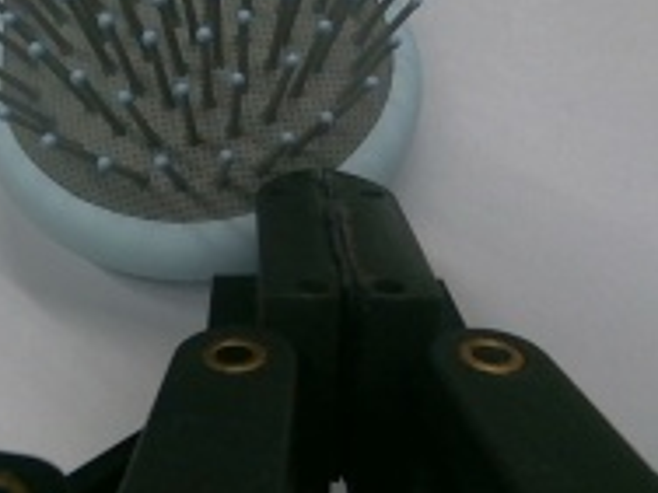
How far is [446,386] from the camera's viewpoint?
0.07 metres

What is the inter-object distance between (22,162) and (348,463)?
0.195 feet

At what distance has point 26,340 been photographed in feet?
0.37

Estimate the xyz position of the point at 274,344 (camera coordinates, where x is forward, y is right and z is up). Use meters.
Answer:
(0.071, -0.005, -0.009)

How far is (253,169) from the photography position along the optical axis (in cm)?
9.5

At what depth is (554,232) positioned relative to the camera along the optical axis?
0.417 feet

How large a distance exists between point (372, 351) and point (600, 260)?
0.208ft

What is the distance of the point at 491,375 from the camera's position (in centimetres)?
7.0

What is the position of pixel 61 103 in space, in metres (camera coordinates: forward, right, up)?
(0.094, -0.034, 0.018)

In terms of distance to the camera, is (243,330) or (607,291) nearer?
(243,330)

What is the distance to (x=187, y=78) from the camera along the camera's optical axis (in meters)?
0.10

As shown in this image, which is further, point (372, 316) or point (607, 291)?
point (607, 291)

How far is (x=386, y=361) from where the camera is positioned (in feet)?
0.25

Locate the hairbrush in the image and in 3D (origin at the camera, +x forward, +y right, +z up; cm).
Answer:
(194,43), at (9.5, -1.7, 2.6)

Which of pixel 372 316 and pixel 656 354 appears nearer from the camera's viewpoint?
pixel 372 316

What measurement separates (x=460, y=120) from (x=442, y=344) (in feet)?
0.23

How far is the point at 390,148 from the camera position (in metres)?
0.10

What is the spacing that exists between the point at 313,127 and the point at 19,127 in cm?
3.9
